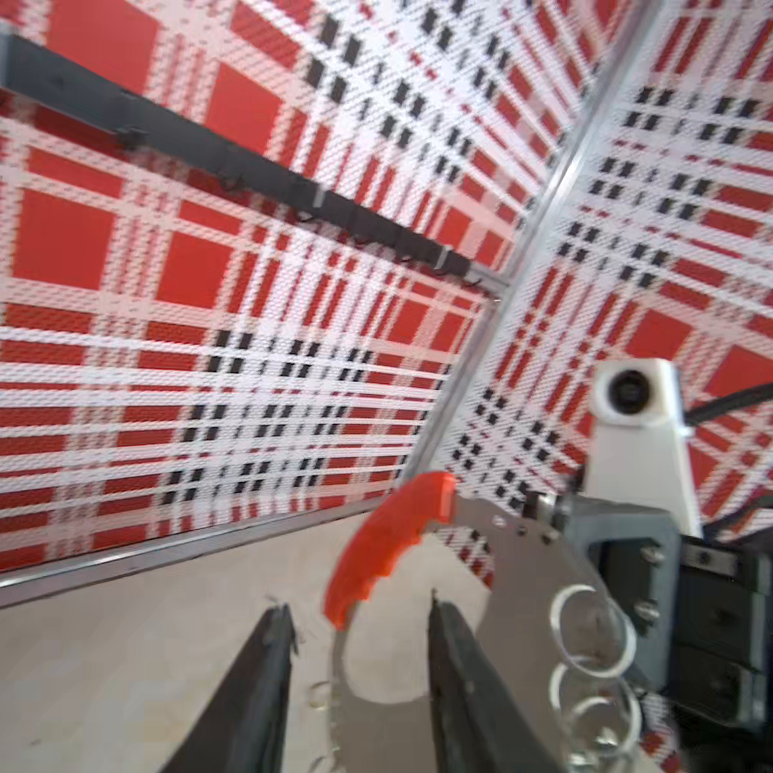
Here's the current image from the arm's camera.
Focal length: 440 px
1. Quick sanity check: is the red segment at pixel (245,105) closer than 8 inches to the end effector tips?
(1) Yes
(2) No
(2) No
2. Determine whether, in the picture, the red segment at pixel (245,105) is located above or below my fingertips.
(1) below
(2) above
(2) above
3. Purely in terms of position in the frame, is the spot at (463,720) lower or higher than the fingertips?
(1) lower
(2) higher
(1) lower
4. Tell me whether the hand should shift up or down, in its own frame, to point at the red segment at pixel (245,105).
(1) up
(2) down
(1) up
